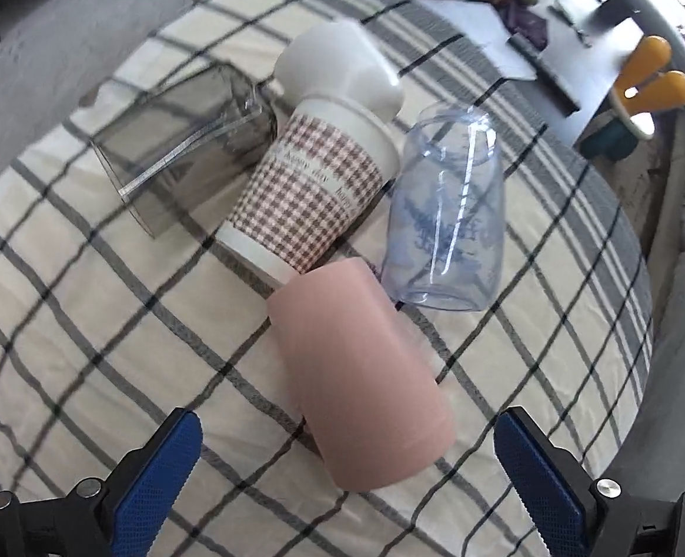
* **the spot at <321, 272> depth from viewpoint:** 17 centimetres
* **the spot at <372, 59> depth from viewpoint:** 18 centimetres
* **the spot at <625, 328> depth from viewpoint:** 28 centimetres
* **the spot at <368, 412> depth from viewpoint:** 15 centimetres
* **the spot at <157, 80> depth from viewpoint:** 22 centimetres
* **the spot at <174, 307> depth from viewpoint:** 20 centimetres
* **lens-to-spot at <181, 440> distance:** 9 centimetres
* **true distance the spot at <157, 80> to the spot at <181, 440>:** 25 centimetres
